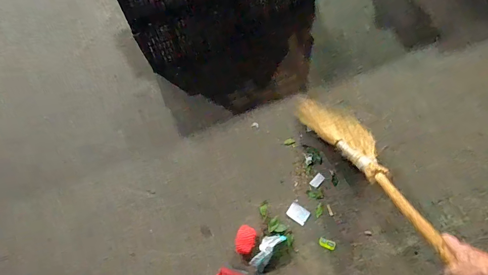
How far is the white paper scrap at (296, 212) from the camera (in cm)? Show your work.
Edge pixels: (288, 207), (307, 219)
Actual span: about 9.3 cm
Span in the image = sqrt((307 - 288)^2 + (219 - 207)^2) = 22 px
Focal length: about 320 px
Distance from the camera = focal length * actual span / span in the image = 320 * 9.3 / 22 = 135.3 cm
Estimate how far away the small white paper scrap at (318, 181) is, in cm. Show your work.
Edge pixels: (322, 175), (312, 186)
Actual span: about 6.8 cm
Span in the image = sqrt((322 - 312)^2 + (186 - 175)^2) = 15 px
Distance from the camera = focal length * actual span / span in the image = 320 * 6.8 / 15 = 145.1 cm
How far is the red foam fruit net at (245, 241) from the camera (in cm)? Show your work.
Edge pixels: (245, 224), (245, 254)
Actual span: about 12.2 cm
Span in the image = 254 - 224 = 30 px
Distance from the camera = focal length * actual span / span in the image = 320 * 12.2 / 30 = 130.1 cm
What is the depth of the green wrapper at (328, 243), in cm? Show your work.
Edge pixels: (318, 240), (335, 247)
Actual span: about 7.5 cm
Span in the image = sqrt((335 - 318)^2 + (247 - 240)^2) = 18 px
Distance from the camera = focal length * actual span / span in the image = 320 * 7.5 / 18 = 133.3 cm
